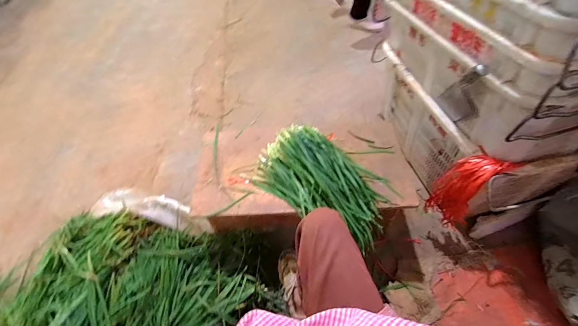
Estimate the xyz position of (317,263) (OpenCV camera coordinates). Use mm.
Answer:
(52, 184, 540)

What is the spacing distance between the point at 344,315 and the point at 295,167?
0.49 meters

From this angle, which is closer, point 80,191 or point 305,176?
point 305,176

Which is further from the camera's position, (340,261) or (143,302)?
(143,302)

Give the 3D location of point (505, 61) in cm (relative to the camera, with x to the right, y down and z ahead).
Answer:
(42.9, -20.2, 58.4)

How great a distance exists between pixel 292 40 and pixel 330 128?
656mm

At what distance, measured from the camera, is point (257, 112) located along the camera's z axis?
4.263ft

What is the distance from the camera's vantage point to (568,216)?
86.9 cm

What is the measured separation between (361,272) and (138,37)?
64.98 inches

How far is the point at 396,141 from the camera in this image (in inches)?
44.17

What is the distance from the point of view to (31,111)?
1.32m

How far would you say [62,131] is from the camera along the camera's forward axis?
4.169 ft

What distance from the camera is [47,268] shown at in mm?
745

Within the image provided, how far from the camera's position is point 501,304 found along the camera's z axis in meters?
0.81

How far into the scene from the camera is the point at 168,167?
113.1 cm

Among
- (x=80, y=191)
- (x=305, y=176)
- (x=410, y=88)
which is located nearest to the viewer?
(x=305, y=176)

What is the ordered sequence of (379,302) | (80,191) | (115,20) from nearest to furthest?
1. (379,302)
2. (80,191)
3. (115,20)

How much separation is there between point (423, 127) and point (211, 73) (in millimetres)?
1024

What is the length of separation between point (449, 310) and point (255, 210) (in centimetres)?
58.8

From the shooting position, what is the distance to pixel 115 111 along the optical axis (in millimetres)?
1307

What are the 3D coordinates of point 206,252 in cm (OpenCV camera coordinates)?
(-24.0, 26.0, 85.9)

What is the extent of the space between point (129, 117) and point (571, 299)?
153.0 cm

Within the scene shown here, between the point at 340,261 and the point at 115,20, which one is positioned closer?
the point at 340,261
